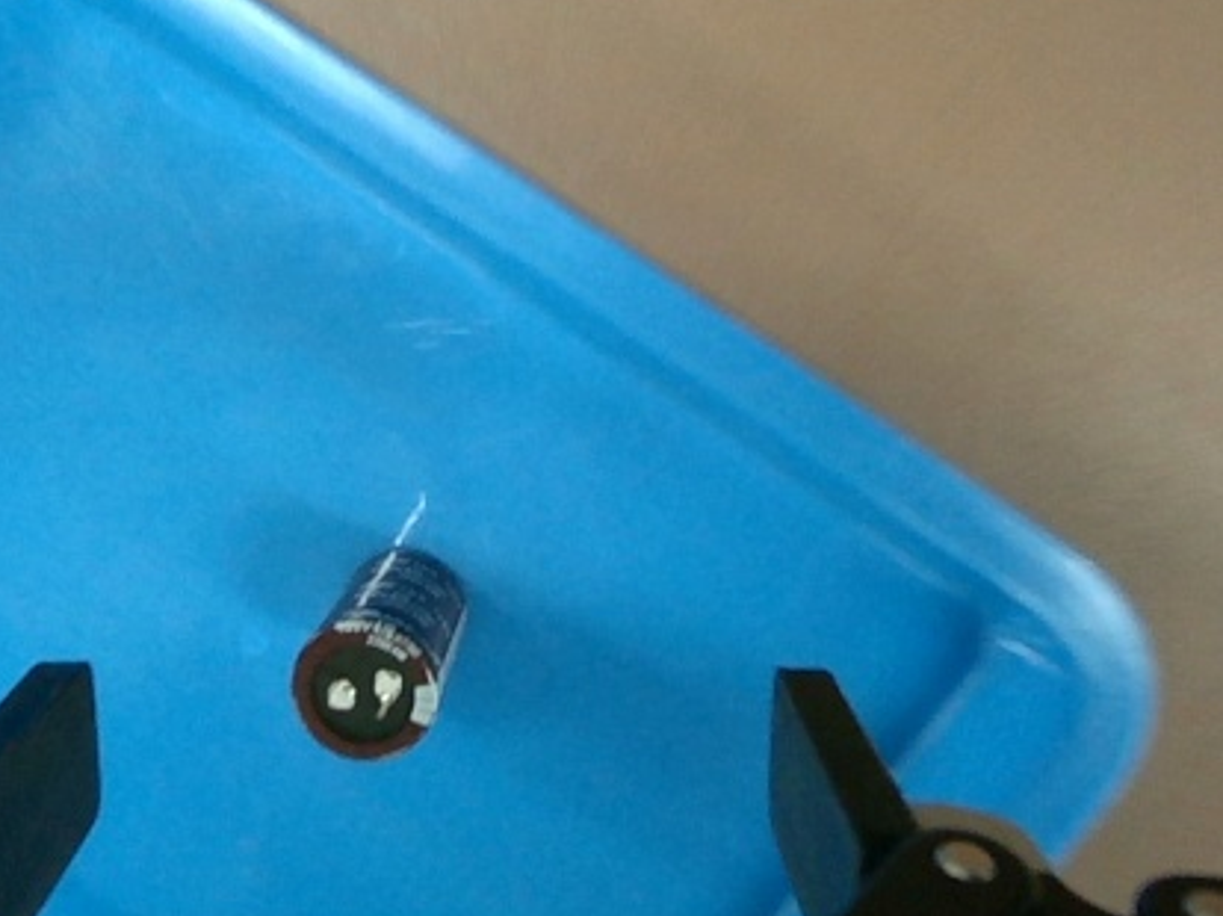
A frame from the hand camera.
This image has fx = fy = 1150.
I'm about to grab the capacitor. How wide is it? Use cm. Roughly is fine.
3
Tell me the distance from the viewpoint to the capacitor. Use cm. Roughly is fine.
22
